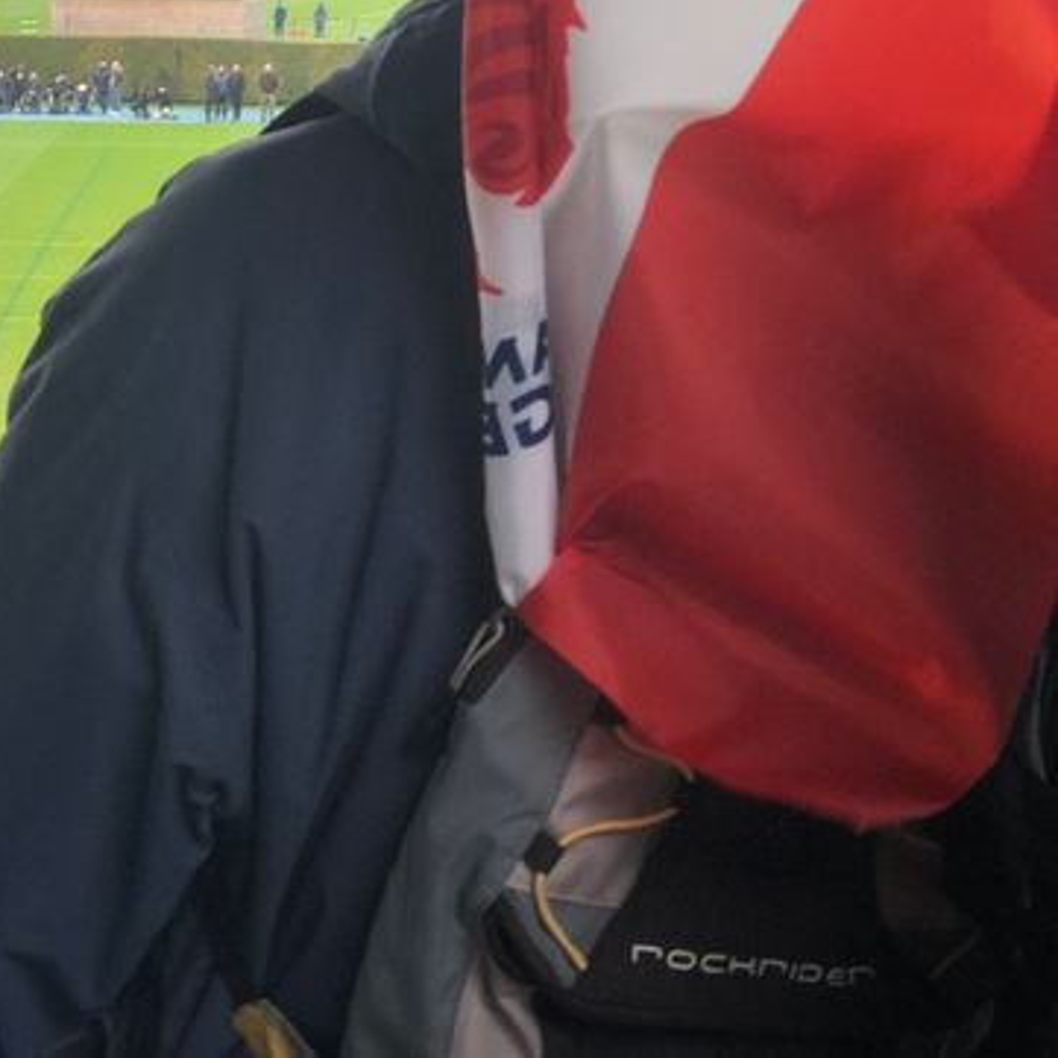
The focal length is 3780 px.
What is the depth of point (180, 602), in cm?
149.9
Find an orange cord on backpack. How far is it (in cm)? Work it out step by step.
Location: (564, 848)
Opposite edges: (546, 933), (666, 807)
Apparent size = √((666 − 546)² + (933 − 807)²) = 174 px
Physical size ≈ 6.8 cm
Depth = focal length × physical size ÷ apparent size = 3780 × 6.8 ÷ 174 = 147.7 cm
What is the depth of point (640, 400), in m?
1.47
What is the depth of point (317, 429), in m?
1.50
